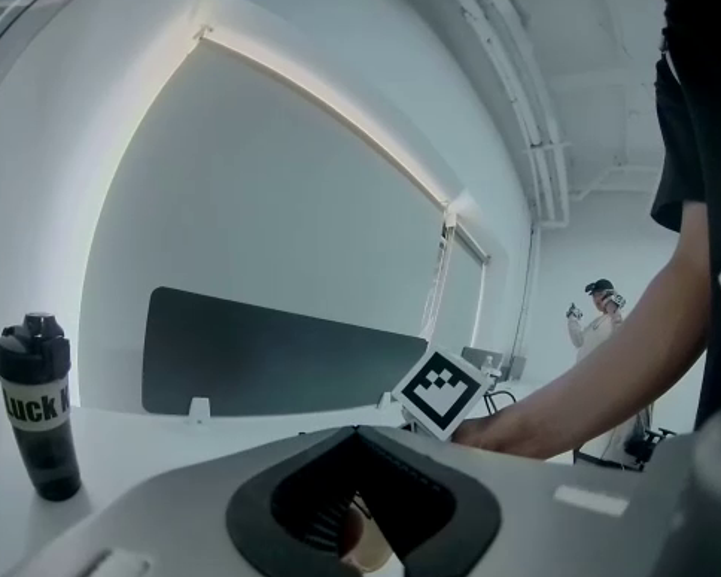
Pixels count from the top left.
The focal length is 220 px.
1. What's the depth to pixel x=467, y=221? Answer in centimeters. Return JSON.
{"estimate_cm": 136.6}
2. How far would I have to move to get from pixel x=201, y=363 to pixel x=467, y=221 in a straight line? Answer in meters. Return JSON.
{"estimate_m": 1.521}
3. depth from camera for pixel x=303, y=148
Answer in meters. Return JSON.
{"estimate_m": 0.661}
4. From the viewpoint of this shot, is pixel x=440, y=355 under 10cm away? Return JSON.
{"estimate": false}
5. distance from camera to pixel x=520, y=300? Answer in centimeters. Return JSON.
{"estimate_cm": 231.1}
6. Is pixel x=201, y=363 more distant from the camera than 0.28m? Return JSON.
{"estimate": true}
